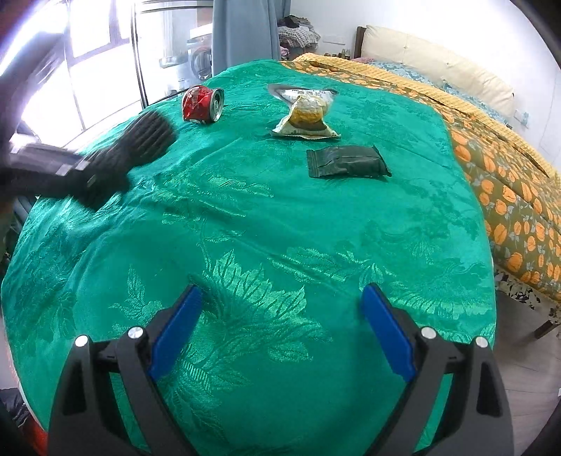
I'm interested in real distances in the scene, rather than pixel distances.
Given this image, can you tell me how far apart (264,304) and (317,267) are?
3.8 cm

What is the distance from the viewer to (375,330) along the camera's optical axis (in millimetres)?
89

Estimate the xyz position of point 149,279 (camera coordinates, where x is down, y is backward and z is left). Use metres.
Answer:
(0.030, -0.113, 0.081)

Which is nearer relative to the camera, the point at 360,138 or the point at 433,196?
the point at 433,196

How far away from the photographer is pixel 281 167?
198 millimetres

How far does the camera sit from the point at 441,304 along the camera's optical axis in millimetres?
102

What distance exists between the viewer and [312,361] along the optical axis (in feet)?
0.29

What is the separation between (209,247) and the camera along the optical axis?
0.13m

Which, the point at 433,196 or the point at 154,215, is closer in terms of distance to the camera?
the point at 154,215

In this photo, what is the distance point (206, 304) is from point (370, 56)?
2330 mm

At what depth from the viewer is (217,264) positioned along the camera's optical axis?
123 mm

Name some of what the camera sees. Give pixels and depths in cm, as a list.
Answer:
- green brocade cloth (245, 218): 15.0 cm
- dark pouch (347, 162): 18.9 cm
- crushed red can (202, 104): 24.5 cm
- yellow snack wrapper (305, 112): 22.2 cm

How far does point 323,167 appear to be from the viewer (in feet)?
0.64

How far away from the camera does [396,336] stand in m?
0.07

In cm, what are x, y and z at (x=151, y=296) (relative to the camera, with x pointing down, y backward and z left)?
(3.8, -10.6, 7.6)

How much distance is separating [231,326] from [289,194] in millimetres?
108

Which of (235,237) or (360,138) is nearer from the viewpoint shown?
(235,237)

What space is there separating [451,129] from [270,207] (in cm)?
50.3
